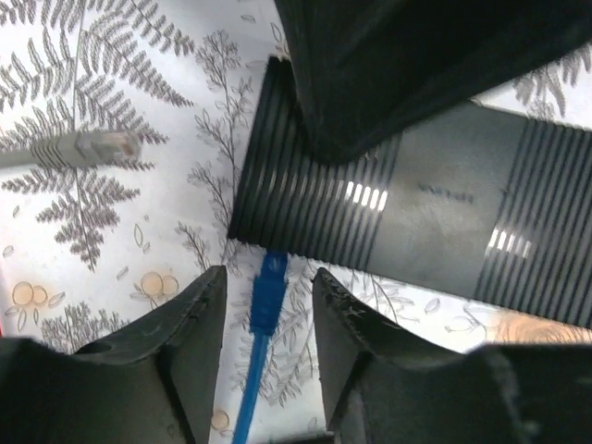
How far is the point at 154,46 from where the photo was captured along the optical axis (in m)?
0.162

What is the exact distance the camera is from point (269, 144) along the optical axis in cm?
13.6

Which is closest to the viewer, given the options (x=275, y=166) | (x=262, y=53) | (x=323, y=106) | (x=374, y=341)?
(x=374, y=341)

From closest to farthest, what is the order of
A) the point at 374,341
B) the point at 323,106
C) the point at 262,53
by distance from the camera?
the point at 374,341
the point at 323,106
the point at 262,53

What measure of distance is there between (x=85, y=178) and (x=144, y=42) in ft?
0.205

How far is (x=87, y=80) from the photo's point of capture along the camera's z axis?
163mm

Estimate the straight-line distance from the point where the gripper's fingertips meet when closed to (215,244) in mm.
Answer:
31

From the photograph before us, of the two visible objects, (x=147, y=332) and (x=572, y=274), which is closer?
(x=147, y=332)

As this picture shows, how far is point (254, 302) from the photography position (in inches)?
6.00

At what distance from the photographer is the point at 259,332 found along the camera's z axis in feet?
0.505

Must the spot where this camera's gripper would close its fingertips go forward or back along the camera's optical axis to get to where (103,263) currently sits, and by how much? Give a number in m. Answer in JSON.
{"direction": "forward", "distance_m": 0.019}

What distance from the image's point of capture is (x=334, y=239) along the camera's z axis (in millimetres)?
139

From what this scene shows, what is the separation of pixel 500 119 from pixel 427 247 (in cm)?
4.9

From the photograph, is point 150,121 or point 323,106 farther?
point 150,121

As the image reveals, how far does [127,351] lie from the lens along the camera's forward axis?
0.229ft

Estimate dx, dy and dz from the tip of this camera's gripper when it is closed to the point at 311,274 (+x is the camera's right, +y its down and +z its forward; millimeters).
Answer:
(17, 1, 18)

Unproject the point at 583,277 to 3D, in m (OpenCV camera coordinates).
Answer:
(0.096, 0.019, 0.138)

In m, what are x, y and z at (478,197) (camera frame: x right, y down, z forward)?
(0.061, -0.008, 0.137)

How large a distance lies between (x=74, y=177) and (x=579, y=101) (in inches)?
8.19

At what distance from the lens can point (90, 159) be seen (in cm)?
15.6

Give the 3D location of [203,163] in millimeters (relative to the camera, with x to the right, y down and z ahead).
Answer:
(-39, -24, 164)

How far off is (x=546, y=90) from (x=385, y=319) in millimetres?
125

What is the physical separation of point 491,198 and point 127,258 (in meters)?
0.144

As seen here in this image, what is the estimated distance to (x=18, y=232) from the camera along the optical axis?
16.7cm

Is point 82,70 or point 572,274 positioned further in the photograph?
point 82,70

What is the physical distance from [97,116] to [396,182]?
125 mm

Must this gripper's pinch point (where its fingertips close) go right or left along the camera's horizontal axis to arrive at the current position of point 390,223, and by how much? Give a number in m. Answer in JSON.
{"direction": "right", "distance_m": 0.043}
